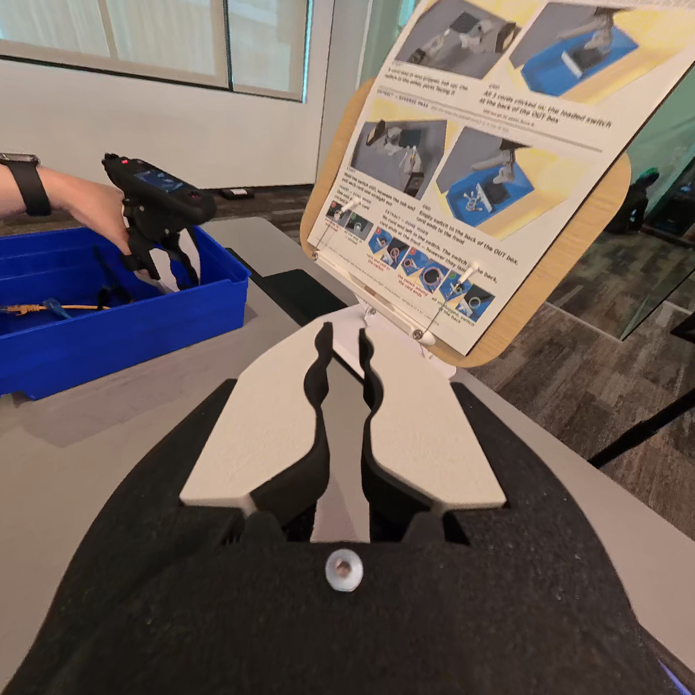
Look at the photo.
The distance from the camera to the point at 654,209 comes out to 462 cm.
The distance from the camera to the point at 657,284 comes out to 322 cm.
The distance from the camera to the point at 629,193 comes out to 427 cm.
